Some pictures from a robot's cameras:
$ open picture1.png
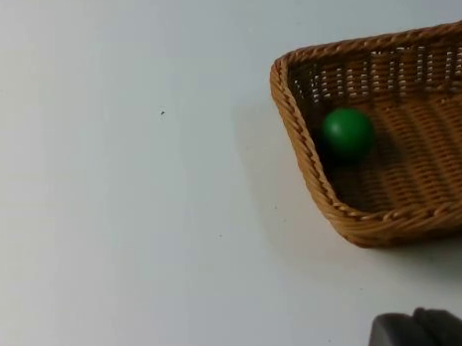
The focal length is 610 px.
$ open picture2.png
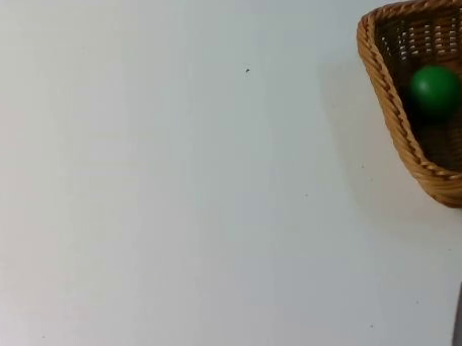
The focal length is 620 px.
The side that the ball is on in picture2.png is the right.
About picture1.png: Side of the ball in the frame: right.
